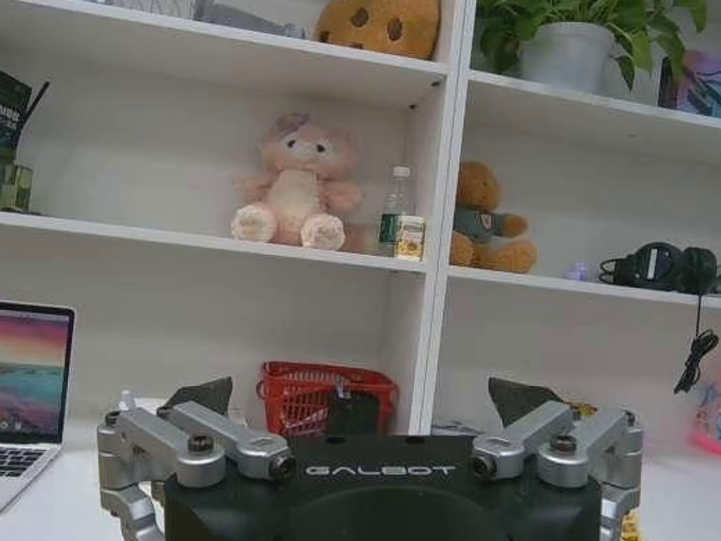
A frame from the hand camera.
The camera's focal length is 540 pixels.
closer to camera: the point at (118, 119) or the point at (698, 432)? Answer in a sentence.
It looks like the point at (118, 119) is nearer.
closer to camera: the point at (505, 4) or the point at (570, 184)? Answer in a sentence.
It looks like the point at (505, 4) is nearer.
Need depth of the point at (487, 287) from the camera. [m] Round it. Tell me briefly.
Maybe 1.2 m.
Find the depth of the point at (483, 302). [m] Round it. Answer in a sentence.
That's 1.2 m.
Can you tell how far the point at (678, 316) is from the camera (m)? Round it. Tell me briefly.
1.3 m.
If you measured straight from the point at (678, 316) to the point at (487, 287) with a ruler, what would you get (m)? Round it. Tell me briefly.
Roughly 0.5 m in a straight line.
